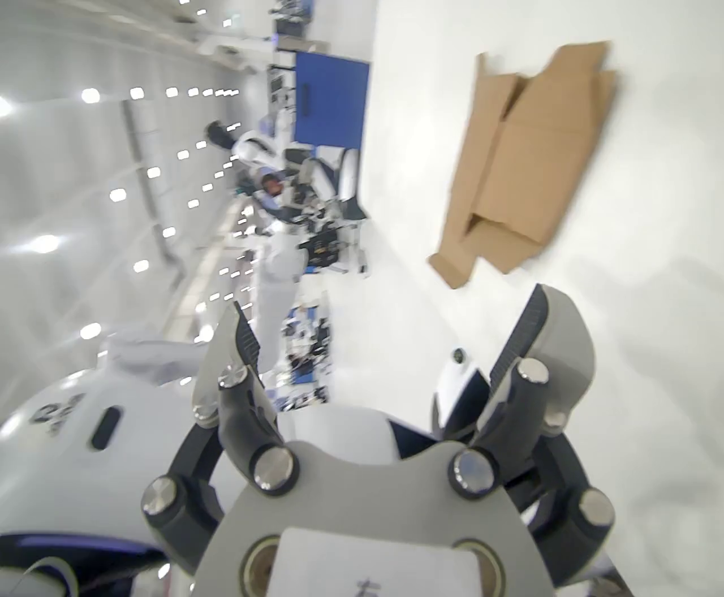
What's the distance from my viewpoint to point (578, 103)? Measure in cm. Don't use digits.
Eighteen centimetres
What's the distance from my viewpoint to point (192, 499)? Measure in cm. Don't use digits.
Six centimetres
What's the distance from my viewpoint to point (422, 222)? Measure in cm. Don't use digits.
Forty centimetres
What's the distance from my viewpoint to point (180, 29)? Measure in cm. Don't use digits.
Four hundred eighty centimetres
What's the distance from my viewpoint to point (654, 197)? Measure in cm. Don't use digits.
Fourteen centimetres
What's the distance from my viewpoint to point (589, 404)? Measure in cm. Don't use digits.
Eighteen centimetres
